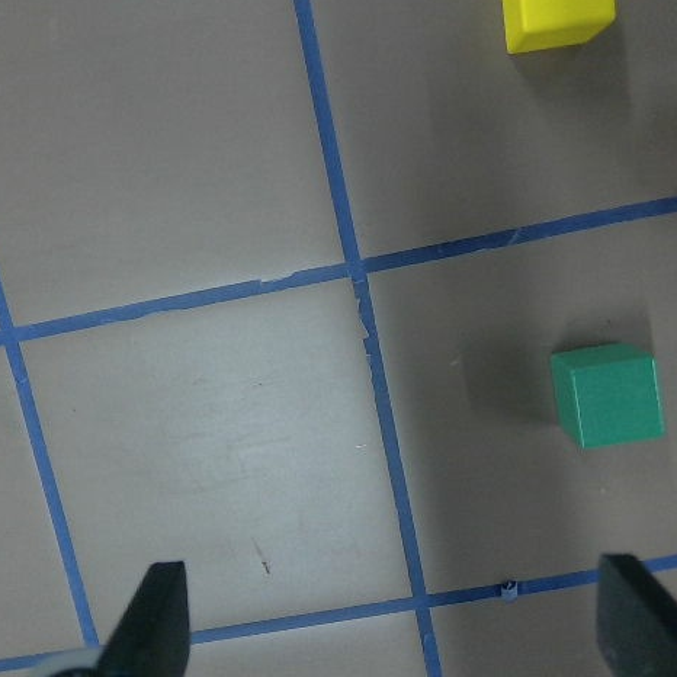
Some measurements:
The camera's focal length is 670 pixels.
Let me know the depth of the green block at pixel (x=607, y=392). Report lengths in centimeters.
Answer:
roughly 39.2 cm
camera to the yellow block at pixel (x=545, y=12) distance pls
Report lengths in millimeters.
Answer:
roughly 360 mm
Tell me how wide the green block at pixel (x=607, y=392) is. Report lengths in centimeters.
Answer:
roughly 6.0 cm
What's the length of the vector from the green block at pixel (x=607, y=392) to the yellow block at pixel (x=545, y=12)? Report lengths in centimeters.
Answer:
roughly 21.4 cm
